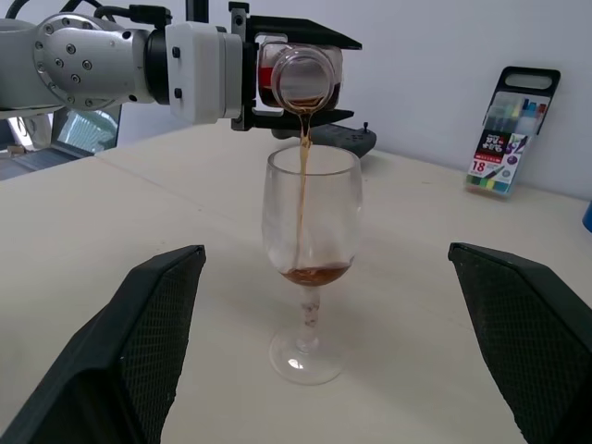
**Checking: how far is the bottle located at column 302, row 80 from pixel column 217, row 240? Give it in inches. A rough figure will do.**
12 in

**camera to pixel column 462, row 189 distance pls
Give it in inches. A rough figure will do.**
25 in

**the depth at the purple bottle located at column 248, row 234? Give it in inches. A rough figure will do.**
I can't spot any purple bottle.

